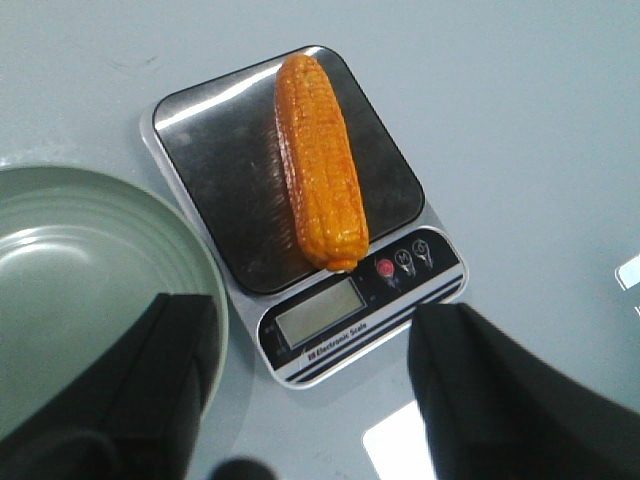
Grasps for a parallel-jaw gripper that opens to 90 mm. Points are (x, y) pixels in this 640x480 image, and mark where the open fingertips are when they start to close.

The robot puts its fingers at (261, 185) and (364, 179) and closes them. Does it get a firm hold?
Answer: Yes

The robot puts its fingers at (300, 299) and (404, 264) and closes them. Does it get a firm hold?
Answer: No

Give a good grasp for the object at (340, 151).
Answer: [[264, 173], [356, 166]]

